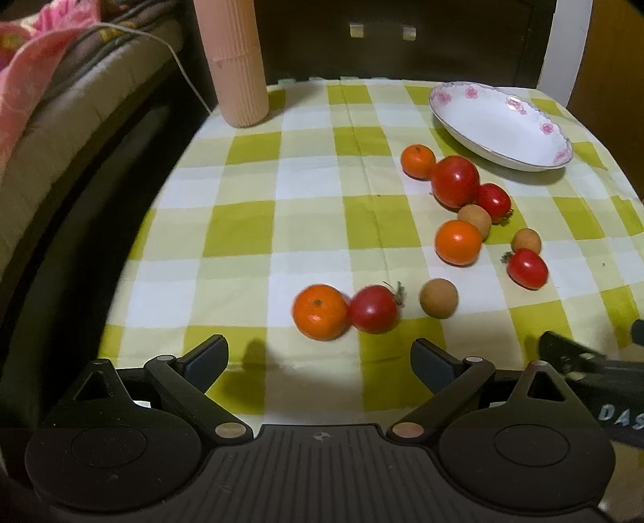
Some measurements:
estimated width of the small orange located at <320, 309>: 1.2 inches
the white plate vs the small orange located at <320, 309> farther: The white plate
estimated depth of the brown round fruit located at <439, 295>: 6.7 inches
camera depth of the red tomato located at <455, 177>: 8.3 inches
